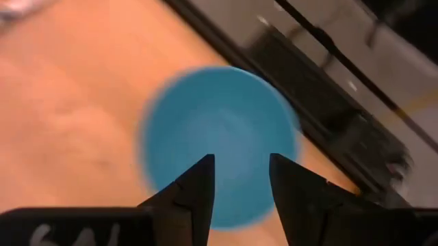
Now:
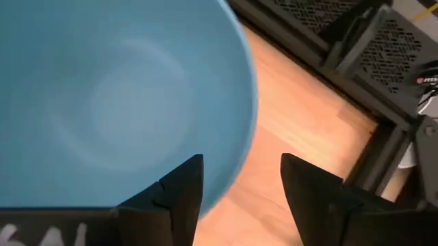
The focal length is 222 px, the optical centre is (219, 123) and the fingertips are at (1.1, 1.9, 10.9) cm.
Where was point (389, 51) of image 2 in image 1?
[369, 143]
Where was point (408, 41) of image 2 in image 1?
[380, 138]
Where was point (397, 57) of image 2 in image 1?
[374, 148]
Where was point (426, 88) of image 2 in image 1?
[393, 174]
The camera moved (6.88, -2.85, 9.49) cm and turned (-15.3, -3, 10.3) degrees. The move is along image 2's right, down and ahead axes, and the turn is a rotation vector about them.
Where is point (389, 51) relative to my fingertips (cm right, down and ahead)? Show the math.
In image 1: (369, 143)
Lens distortion: small
Corrected for the turn = (369, 143) rotated by (15.3, 3, -10.3) degrees = (387, 53)
Parallax in x = 387 − 389 = -2 px, too small to triangulate
Estimated depth ≈ 19.4 cm
Right of the camera = (x − centre x) × depth ÷ focal length = (389 − 219) × 19.4 ÷ 222 = 14.9 cm
Down from the camera = (y − centre y) × depth ÷ focal length = (51 − 123) × 19.4 ÷ 222 = -6.3 cm
From the fingertips = (right, down, depth) − fingertips = (14.9, -6.3, 19.4) − (1.1, 1.9, 10.9) = (13.8, -8.2, 8.5) cm
Would closing now pinch that exact spot? no
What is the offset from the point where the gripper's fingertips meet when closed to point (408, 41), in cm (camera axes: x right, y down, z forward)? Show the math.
In image 1: (380, 138)
Lens distortion: small, but the point shifts too little to triangulate reliably
Estimated depth ≈ 19.6 cm
Right of the camera = (x − centre x) × depth ÷ focal length = (408 − 219) × 19.6 ÷ 222 = 16.7 cm
Down from the camera = (y − centre y) × depth ÷ focal length = (41 − 123) × 19.6 ÷ 222 = -7.2 cm
From the fingertips = (right, down, depth) − fingertips = (16.7, -7.2, 19.6) − (1.1, 1.9, 10.9) = (15.6, -9.1, 8.7) cm
Would closing now pinch that exact spot? no
